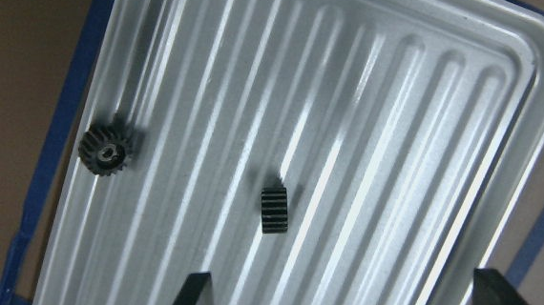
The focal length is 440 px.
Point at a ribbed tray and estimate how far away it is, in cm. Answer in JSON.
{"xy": [543, 55], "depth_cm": 20.3}
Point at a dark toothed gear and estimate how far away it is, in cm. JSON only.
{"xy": [107, 150], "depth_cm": 20.4}
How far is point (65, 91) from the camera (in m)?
0.214
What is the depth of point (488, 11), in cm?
19.9
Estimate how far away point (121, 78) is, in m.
0.206
